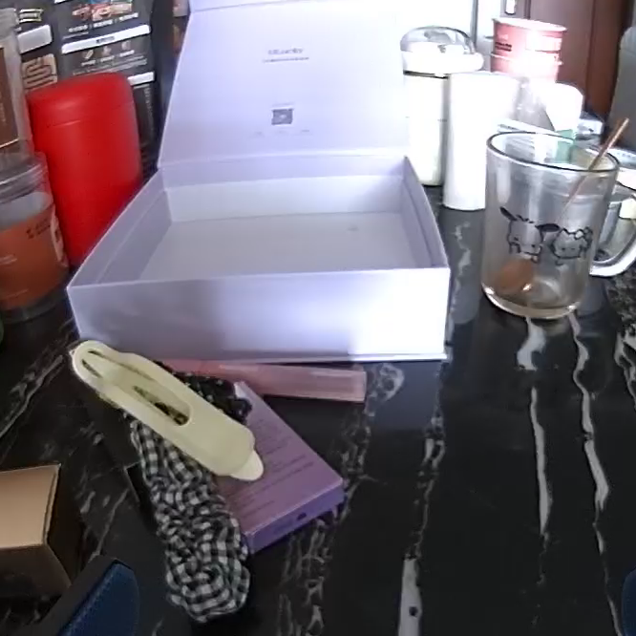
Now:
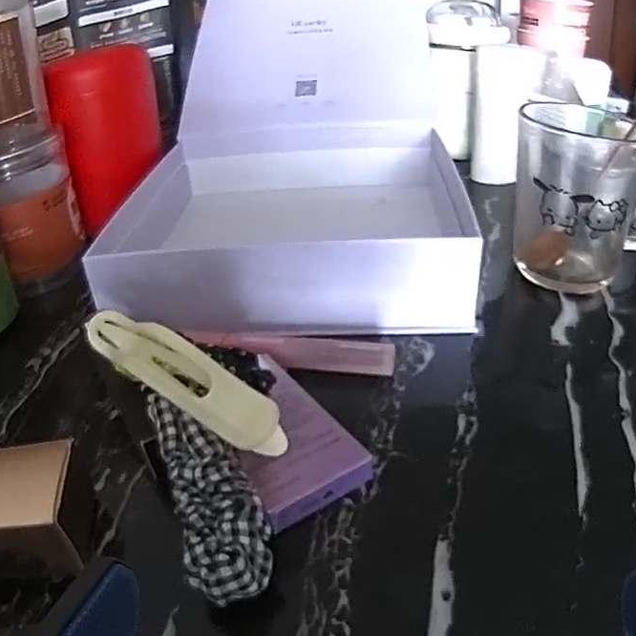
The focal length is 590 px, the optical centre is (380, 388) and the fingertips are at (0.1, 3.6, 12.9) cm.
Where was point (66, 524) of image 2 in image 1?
[55, 545]
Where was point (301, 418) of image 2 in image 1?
[275, 444]
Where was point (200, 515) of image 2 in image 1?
[180, 536]
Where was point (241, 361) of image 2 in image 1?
[217, 390]
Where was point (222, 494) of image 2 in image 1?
[201, 517]
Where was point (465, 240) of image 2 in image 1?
[433, 270]
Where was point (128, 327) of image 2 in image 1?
[110, 356]
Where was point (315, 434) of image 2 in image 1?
[289, 460]
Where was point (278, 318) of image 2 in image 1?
[253, 346]
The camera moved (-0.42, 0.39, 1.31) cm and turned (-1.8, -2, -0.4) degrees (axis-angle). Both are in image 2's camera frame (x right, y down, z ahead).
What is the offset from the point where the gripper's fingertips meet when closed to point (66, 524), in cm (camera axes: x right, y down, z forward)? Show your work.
In image 1: (55, 545)
Lens distortion: too large to triangulate
Depth by eye ≈ 19.3 cm
Right of the camera ≈ -11.7 cm
Down from the camera ≈ 5.1 cm
From the fingertips = (right, down, depth) - fingertips = (-11.7, 5.1, 19.3) - (0.1, 3.6, 12.9) = (-11.8, 1.5, 6.4) cm
Between the fingers? no
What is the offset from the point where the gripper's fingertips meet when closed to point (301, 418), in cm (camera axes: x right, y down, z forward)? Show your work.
In image 1: (275, 444)
Lens distortion: small
With the camera's turn undone = (275, 444) rotated by (1.8, 2, 0.4) degrees = (296, 424)
Shift in y = 424 - 418 = 6 px, too small to triangulate
Depth by eye ≈ 25.5 cm
Right of the camera = (x - centre x) * depth / focal length = (301 - 380) * 25.5 / 590 = -3.4 cm
Down from the camera = (y - centre y) * depth / focal length = (418 - 388) * 25.5 / 590 = 1.3 cm
From the fingertips = (right, down, depth) - fingertips = (-3.4, 1.3, 25.5) - (0.1, 3.6, 12.9) = (-3.5, -2.3, 12.6) cm
Between the fingers? no
